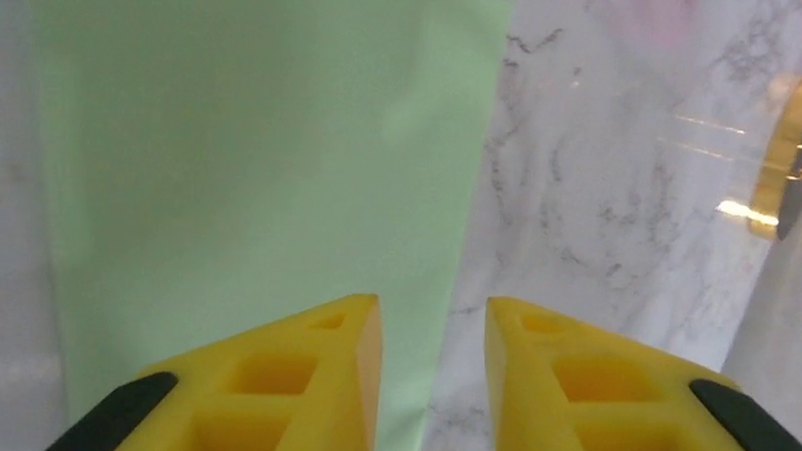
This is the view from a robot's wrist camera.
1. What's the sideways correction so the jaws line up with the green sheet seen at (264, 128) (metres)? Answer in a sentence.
That's 0.037 meters to the left.
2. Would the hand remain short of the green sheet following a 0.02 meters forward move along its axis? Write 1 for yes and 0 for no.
1
